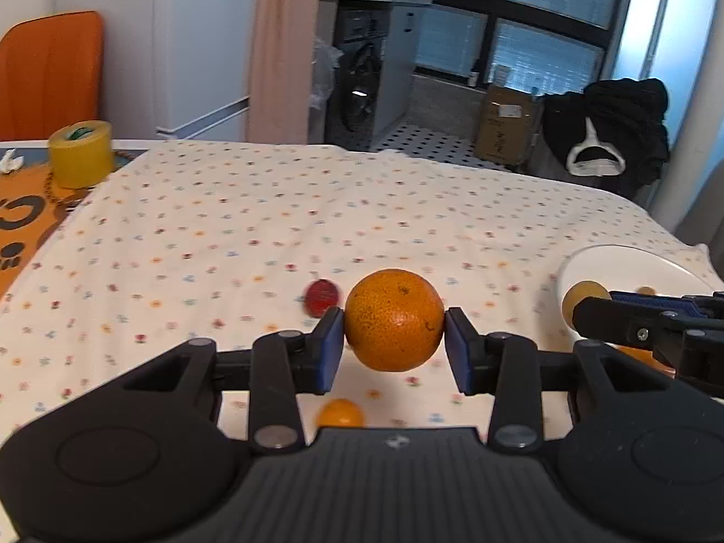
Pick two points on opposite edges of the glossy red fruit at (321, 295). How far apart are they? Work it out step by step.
Real size: about 2.7 cm
Edges: (304, 308), (337, 285)
Size in pixels = sqrt((337 - 304)^2 + (308 - 285)^2) = 40 px
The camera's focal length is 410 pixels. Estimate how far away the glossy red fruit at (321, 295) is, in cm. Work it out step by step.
Distance = focal length * real size / size in pixels = 410 * 2.7 / 40 = 27.7 cm
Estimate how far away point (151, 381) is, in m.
0.076
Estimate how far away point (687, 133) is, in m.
1.043
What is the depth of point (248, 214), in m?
0.354
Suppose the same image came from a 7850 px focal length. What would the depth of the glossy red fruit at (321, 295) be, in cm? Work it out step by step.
Distance = focal length * real size / size in pixels = 7850 * 2.7 / 40 = 529.9 cm
